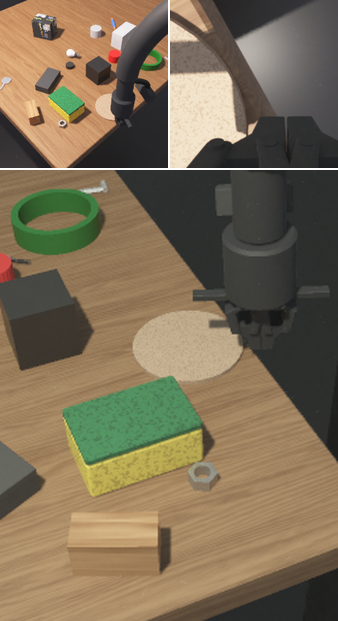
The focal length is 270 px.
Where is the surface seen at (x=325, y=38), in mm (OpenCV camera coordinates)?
(262, -168, 975)

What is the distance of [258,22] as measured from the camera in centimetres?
96.6

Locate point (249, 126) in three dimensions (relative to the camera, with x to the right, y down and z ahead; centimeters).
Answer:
(-0.2, 1.7, 11.2)

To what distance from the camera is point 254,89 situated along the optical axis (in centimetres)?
11.8

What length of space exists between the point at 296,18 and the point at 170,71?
2.963 ft

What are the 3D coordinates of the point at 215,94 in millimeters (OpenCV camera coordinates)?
(-14, 4, 104)

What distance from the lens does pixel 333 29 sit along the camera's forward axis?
0.963m

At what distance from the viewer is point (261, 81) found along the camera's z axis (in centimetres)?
103.9

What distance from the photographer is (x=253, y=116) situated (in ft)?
0.363

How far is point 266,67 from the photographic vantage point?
1019 mm

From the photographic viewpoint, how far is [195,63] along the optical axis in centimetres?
10.0

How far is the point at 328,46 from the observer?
984 millimetres

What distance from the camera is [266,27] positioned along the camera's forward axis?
0.971m
